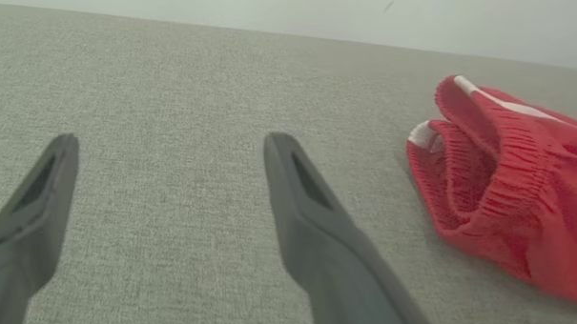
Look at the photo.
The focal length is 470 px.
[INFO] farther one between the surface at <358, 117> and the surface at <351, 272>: The surface at <358, 117>.
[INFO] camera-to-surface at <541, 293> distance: 263mm.
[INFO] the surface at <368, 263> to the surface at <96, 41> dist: 361mm.
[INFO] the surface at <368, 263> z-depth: 79mm.
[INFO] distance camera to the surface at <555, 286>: 248mm.
